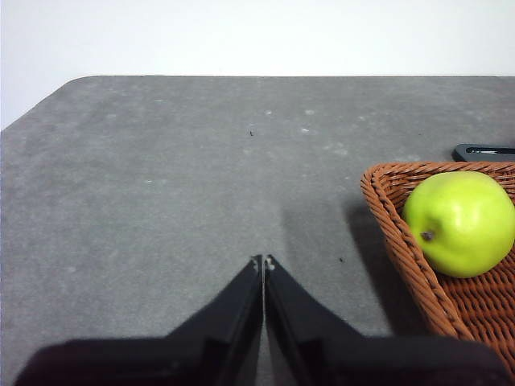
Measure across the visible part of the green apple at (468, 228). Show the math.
True size ≈ 7.1 cm
Opposite edges: (434, 174), (492, 267)
Size in pixels = √((492 - 434)² + (267 - 174)²) = 110 px
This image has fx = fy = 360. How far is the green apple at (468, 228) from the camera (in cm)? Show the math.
Depth = focal length · true size / size in pixels = 360 · 7.1 / 110 = 23.2 cm
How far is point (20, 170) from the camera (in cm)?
41.3
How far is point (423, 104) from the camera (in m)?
0.613
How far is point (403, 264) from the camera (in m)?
0.213
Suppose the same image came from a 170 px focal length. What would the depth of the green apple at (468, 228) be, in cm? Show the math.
Depth = focal length · true size / size in pixels = 170 · 7.1 / 110 = 11.0 cm
